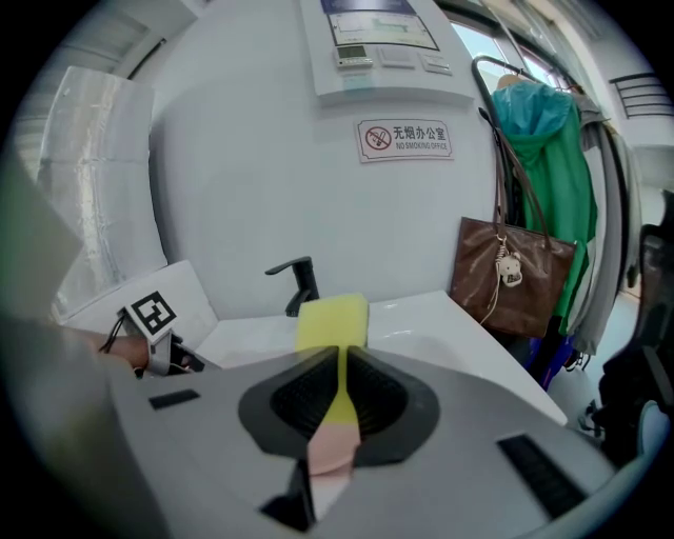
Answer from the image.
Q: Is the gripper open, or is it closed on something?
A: The gripper is closed on a yellow, sponge-like object.
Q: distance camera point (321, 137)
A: 328 millimetres
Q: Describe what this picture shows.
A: A wide-angle view from a gripper shows a white sink with a black faucet against a white wall, with a sign above, a brown bag and clothes hanging on the right, and a yellow block in front.
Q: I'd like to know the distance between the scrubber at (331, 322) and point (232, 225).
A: 434 millimetres
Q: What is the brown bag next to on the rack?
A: The brown bag is hanging next to a green garment.
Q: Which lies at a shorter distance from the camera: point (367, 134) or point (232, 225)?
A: Point (367, 134)
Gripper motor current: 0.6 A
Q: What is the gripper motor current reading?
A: The gripper motor current is 0.6 A.
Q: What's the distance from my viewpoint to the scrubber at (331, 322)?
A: 123 millimetres
